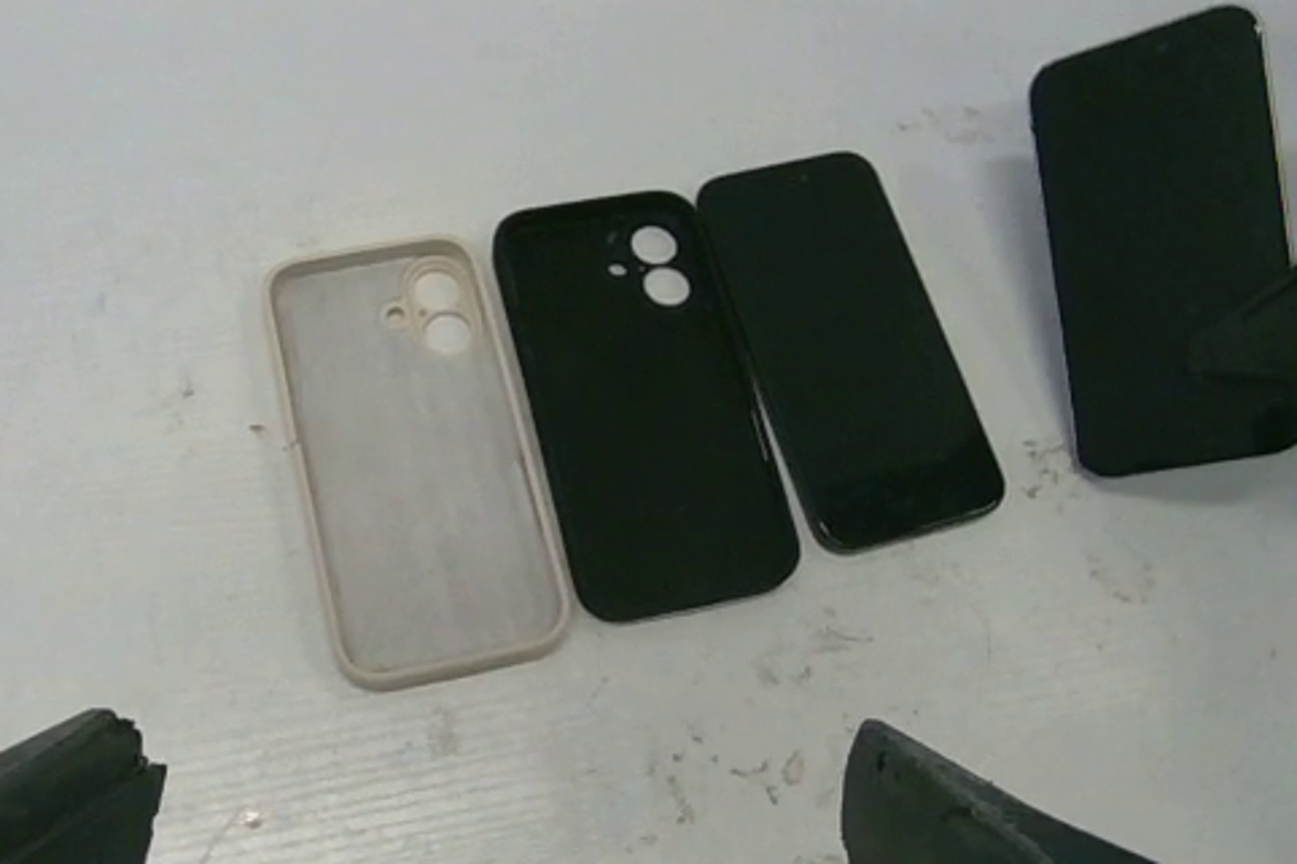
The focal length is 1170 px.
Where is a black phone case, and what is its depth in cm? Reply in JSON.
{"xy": [639, 391], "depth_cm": 39.9}
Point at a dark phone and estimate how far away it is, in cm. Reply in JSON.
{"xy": [1155, 133], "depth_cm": 38.1}
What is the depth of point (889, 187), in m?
0.439
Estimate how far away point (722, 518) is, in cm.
38.8
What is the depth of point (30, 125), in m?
0.412
